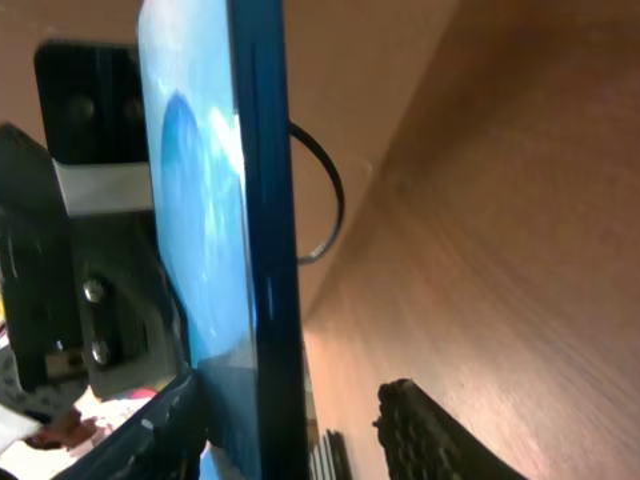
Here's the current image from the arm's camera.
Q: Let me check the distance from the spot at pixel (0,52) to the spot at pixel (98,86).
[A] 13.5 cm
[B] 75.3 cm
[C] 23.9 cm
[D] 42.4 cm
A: B
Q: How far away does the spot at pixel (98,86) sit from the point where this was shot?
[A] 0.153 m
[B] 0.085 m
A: A
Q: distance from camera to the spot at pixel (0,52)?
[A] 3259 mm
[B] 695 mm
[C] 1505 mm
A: B
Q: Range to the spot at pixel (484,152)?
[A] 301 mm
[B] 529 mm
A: B
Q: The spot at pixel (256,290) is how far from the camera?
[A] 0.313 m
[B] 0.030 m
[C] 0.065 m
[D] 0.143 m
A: C
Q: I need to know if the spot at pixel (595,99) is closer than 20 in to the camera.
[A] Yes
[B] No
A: A
